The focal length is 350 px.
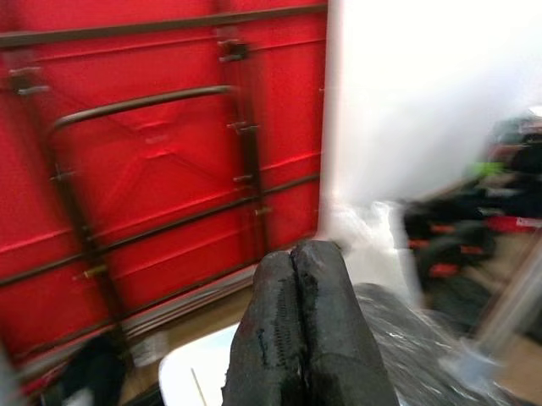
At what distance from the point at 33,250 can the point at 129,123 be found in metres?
0.308

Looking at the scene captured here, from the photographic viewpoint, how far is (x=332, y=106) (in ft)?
3.111

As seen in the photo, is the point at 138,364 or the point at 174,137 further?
the point at 138,364

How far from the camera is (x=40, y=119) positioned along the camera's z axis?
54.2 centimetres

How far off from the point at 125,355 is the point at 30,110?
0.598 metres

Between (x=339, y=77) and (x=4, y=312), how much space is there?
93.5cm

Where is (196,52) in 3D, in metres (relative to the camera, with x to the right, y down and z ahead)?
(-0.146, -0.275, 0.638)

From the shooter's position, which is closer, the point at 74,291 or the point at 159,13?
the point at 159,13

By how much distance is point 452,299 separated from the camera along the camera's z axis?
0.998 m

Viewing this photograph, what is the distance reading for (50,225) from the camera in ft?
2.112

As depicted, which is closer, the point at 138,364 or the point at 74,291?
the point at 74,291

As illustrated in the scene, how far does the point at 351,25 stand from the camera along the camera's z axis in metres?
0.868

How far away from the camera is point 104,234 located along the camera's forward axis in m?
0.708

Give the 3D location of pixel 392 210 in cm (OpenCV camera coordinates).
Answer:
(35.3, 3.2, 103.5)

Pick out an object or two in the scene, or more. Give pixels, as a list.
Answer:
- white pan [190, 372]

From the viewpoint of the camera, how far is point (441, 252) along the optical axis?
1012mm

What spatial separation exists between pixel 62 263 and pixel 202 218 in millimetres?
299

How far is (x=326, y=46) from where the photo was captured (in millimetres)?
790
